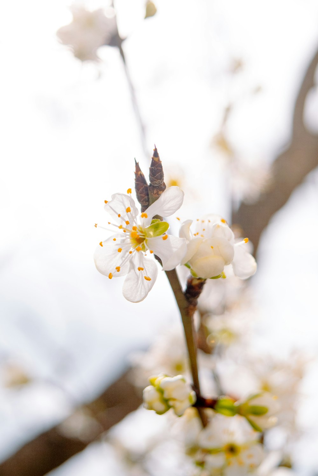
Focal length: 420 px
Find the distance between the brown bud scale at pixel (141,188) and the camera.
7.5 centimeters.
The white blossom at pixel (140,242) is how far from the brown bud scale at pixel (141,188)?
2.1 centimeters.
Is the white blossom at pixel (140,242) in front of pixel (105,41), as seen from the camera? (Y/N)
Y.
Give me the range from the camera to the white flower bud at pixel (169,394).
8.6 centimeters.
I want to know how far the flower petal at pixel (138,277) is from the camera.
8.5 centimeters.
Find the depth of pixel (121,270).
8.8 centimeters.
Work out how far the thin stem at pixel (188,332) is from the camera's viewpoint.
8.6 centimeters.
